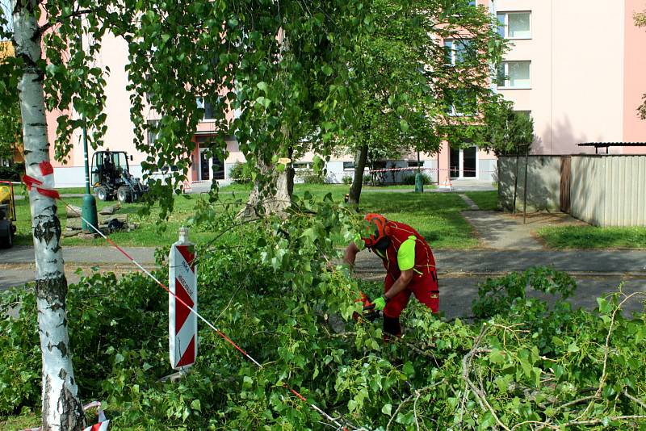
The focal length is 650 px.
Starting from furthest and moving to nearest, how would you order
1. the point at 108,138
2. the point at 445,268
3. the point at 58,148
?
the point at 108,138
the point at 445,268
the point at 58,148

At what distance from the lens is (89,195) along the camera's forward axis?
14.9 m

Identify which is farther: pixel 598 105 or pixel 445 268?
pixel 598 105

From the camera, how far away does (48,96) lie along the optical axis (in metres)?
5.46

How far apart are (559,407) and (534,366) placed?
0.25m

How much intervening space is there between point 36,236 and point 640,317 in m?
3.68

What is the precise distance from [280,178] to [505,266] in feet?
16.7

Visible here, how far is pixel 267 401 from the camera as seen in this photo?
355 centimetres

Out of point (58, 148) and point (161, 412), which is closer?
point (161, 412)

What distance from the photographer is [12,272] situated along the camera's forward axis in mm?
11672

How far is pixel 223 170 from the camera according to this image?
42.8 metres

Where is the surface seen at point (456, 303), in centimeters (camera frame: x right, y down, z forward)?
(180, 119, 881)

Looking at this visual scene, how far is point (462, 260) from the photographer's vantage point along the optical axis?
12125mm

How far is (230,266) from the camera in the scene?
6.74 meters

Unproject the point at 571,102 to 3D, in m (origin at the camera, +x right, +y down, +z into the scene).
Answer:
(15.18, -6.89, 40.00)

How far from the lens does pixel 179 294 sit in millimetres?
4422

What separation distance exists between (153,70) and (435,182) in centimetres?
3616

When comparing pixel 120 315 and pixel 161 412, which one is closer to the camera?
pixel 161 412

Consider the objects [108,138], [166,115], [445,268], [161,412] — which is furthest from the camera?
[108,138]

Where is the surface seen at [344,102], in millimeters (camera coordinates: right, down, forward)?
(135, -709, 4121)

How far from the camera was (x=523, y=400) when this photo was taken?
3.40 metres

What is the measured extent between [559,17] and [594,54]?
3090mm

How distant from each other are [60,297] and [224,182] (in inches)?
1471
